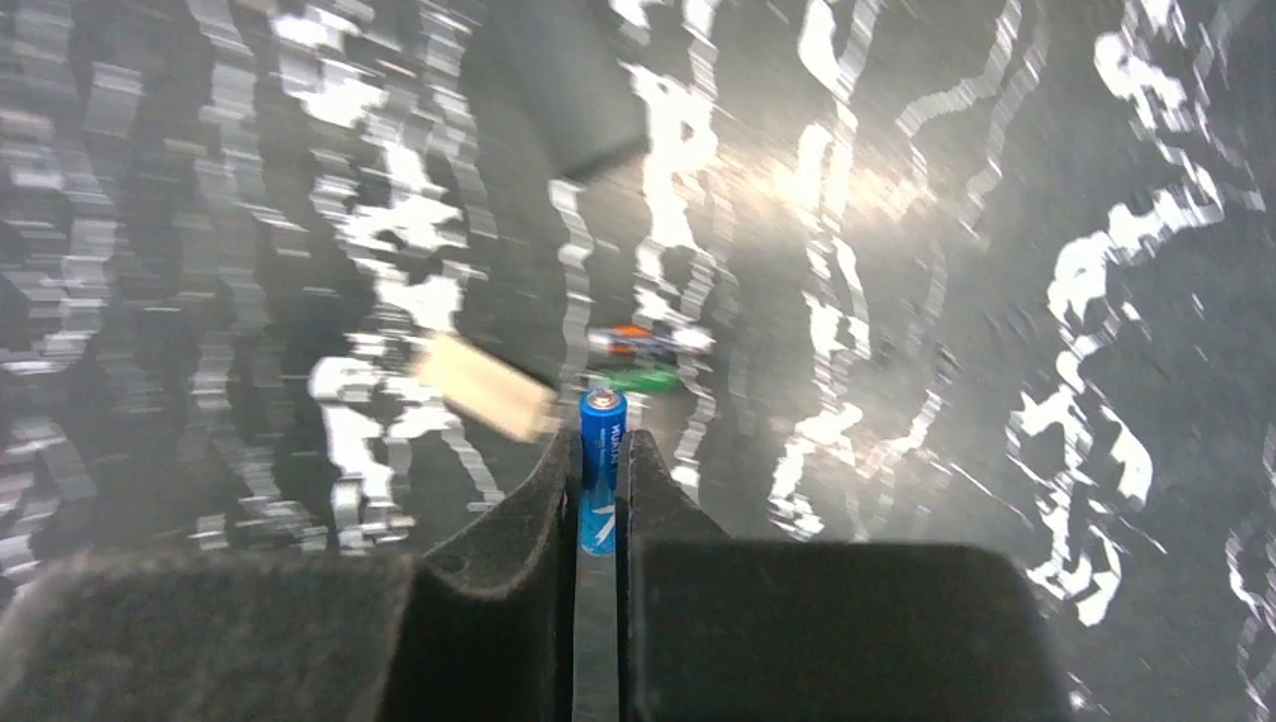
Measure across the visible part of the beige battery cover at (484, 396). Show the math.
Real span ≈ 2.5 cm
Opposite edges: (474, 417), (503, 363)
Apparent span = √((503 - 474)² + (417 - 363)²) = 61 px
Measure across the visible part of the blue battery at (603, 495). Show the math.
Real span ≈ 3.9 cm
Opposite edges: (603, 387), (603, 555)
Apparent span = 555 - 387 = 168 px
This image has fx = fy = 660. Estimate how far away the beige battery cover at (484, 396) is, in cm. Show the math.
Depth = focal length · real span / apparent span = 660 · 2.5 / 61 = 27.0 cm
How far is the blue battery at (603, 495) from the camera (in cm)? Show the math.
Depth = focal length · real span / apparent span = 660 · 3.9 / 168 = 15.3 cm
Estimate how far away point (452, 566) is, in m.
0.072
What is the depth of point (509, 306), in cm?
25.6
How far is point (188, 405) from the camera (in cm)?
27.8
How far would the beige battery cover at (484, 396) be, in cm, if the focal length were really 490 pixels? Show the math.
Depth = focal length · real span / apparent span = 490 · 2.5 / 61 = 20.1 cm
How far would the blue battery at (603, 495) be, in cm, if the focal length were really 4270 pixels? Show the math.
Depth = focal length · real span / apparent span = 4270 · 3.9 / 168 = 99.1 cm
